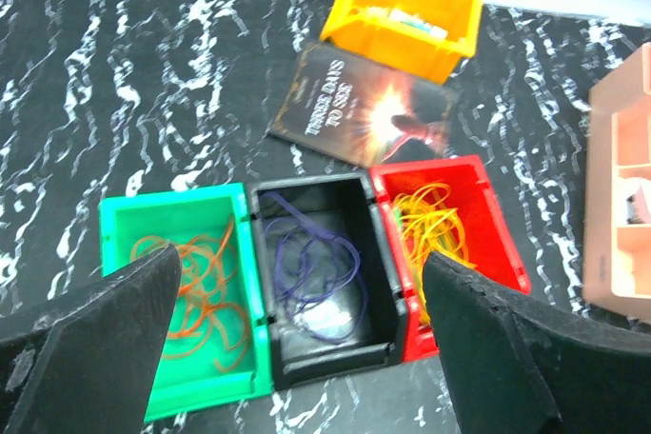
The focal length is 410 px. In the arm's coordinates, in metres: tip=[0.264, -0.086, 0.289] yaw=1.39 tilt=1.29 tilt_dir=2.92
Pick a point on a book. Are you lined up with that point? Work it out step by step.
Book: at (364, 112)
Spot straight below the gripper: (263, 330)
Offset right in the picture ~ 0.116 m
Offset up in the picture ~ 0.267 m
Picture right, in the arm's axes = (cos(yaw), sin(yaw)) = (cos(1.39), sin(1.39)) = (0.180, 0.984)
Picture up, in the arm's axes = (-sin(yaw), cos(yaw)) = (-0.984, 0.180)
Move = offset right * picture right + offset up * picture up = 0.116 * (0.180, 0.984) + 0.267 * (-0.984, 0.180) = (-0.242, 0.162) m
Goal = tip + move = (0.264, -0.086) + (-0.242, 0.162) = (0.022, 0.076) m
Length of the move = sqrt((-0.242)**2 + 0.162**2) = 0.291 m
Lined up (within 0.02 m)? 0.291 >= 0.02, so no
